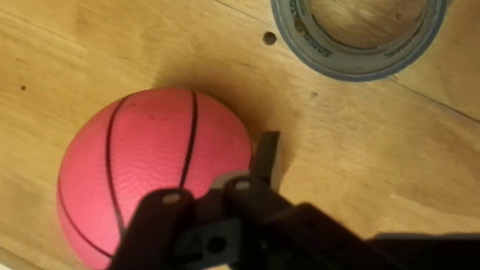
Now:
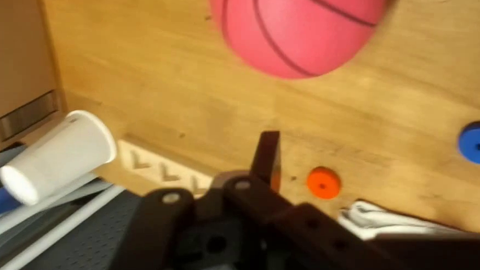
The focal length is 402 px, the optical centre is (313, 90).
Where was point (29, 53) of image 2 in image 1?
out of view
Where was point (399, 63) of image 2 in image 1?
hidden
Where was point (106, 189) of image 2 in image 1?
out of view
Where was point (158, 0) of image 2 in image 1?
out of view
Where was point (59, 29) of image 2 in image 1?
out of view
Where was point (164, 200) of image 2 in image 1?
on the gripper
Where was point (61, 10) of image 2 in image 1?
out of view
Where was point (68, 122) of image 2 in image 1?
out of view
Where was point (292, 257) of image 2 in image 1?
on the gripper
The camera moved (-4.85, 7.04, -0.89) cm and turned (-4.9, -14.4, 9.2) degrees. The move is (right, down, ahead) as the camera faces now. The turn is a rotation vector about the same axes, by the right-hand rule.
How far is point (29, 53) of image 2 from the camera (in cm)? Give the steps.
Same point in image 1: out of view, so can't triangulate
Estimated depth ≈ 49.6 cm
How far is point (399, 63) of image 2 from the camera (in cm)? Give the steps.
Same point in image 1: hidden, so can't triangulate
Estimated depth ≈ 34.0 cm
